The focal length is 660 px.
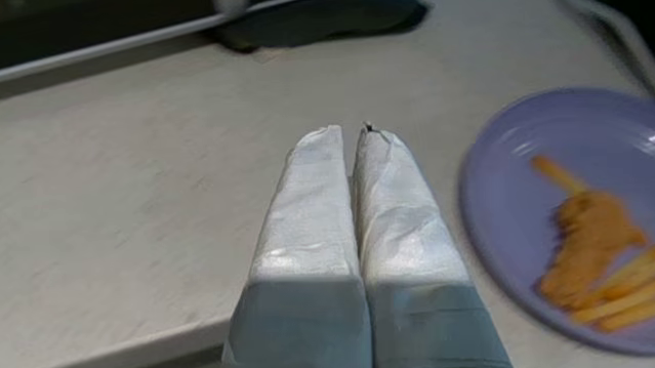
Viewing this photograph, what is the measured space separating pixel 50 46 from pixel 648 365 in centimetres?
43.3

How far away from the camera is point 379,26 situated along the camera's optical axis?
1.650 feet

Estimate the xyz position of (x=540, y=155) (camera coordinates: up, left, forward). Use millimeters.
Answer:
(20, -146, 466)

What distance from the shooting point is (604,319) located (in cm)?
40.2

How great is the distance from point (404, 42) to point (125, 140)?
22.1 cm

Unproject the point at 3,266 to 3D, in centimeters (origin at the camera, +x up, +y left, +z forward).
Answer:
(-5.1, 20.1, 39.5)

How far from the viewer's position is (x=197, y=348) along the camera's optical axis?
0.387 metres

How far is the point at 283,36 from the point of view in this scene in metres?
0.494

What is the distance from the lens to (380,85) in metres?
0.485

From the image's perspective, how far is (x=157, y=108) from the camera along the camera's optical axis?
466 mm

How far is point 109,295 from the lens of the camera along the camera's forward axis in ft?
1.270

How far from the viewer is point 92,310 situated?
0.381m

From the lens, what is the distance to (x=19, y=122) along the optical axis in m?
0.455

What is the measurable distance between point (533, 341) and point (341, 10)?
273 mm

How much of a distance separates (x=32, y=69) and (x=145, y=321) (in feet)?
0.681

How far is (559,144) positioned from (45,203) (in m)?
0.351

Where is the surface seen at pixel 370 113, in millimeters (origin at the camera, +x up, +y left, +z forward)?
(50, -29, 472)

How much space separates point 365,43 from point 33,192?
0.263m
